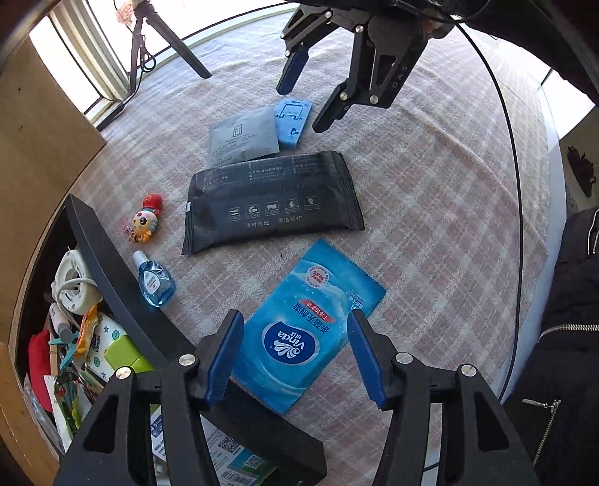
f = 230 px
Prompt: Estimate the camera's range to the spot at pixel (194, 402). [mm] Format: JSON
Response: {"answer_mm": 60}

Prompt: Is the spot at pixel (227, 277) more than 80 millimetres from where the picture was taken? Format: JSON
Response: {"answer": true}

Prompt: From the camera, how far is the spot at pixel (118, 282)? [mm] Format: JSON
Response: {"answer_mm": 138}

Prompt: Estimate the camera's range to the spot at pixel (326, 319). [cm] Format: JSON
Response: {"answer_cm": 15.7}

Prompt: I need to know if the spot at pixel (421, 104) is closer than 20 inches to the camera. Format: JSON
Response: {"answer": true}

